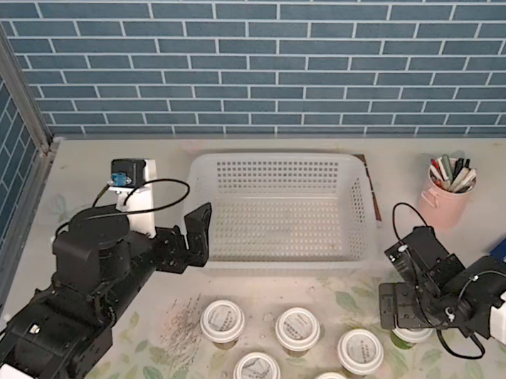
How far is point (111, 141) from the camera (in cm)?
124.6
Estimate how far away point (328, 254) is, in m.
1.031
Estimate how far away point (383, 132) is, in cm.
127.2
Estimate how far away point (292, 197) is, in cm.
111.6
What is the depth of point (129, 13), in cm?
101.9
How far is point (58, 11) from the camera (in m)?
1.015
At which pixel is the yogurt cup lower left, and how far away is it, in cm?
(257, 376), 81.6 cm
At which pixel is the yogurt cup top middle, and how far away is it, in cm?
(297, 330), 86.3 cm
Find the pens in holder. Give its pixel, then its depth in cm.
(455, 175), 103.4 cm
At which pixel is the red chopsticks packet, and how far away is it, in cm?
(371, 181), 113.7 cm
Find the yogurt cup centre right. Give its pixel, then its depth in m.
(360, 353), 0.842 m
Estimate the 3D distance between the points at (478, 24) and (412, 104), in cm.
22.5
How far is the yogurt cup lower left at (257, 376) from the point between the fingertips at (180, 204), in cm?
31.1
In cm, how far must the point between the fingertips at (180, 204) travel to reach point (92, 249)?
23.2
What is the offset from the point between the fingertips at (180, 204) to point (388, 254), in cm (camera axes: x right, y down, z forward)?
27.5, 6.5, -2.2
